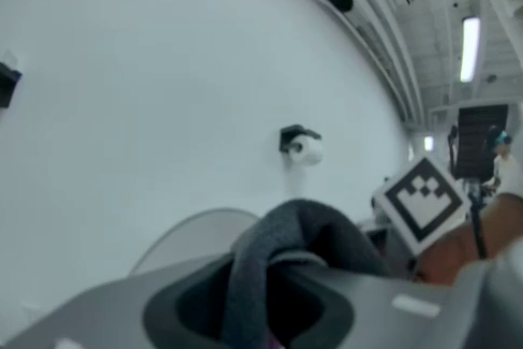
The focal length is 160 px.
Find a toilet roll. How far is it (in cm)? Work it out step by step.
Pixel: (307, 149)
Edges: (289, 150), (322, 150)
Size in pixels = 322 − 289 = 33 px
Real size ≈ 12.5 cm
Distance from the camera = focal length × real size / size in pixels = 160 × 12.5 / 33 = 60.6 cm
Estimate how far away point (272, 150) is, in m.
0.625
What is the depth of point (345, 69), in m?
1.035
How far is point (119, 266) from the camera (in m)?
0.355
